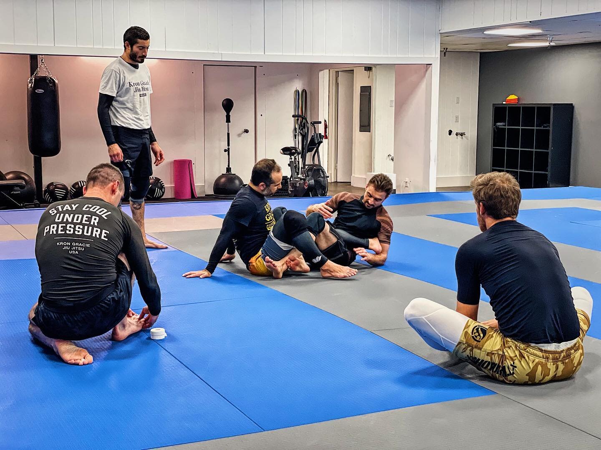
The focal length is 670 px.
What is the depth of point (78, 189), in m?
10.352
